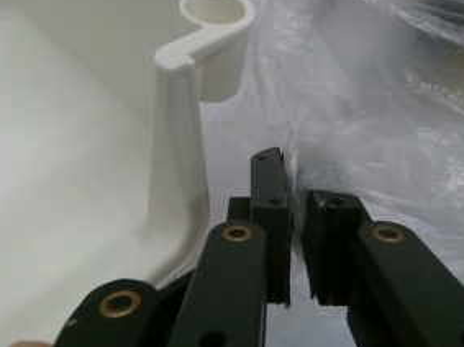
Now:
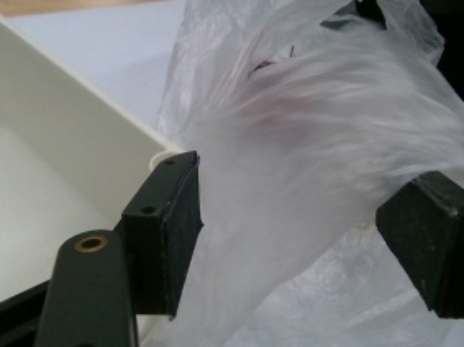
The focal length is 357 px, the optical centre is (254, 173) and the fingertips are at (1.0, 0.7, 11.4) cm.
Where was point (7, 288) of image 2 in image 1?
[19, 200]
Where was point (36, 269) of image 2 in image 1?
[57, 183]
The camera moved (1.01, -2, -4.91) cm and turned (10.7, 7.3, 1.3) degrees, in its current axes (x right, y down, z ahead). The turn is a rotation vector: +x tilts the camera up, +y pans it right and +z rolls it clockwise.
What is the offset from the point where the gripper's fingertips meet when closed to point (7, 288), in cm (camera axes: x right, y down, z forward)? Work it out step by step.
Same point in image 1: (19, 200)
Lens distortion: small
With the camera's turn undone = (19, 200) rotated by (-10.7, -7.3, -1.3) degrees = (-62, 282)
Shift in x = -62 - 7 = -69 px
Pixels from centre = -62 - 254 = -316 px
Depth = (focal length * move right - pixels from centre * move ahead) / shift = (357 * 1.01 - (-316) * (-4.91)) / (-69) = (360.57 - 1551.56) / (-69) = -1190.99 / (-69) = 17.3 cm
Right of the camera = (x - centre x) * depth / focal length = (7 - 254) * 17.3 / 357 = -12.0 cm
Down from the camera = (y - centre y) * depth / focal length = (288 - 173) * 17.3 / 357 = 5.6 cm
From the fingertips = (right, down, depth) - fingertips = (-12.0, 5.6, 17.3) - (1.0, 0.7, 11.4) = (-13.0, 4.9, 5.9) cm
Is that point where the fingertips would close? no
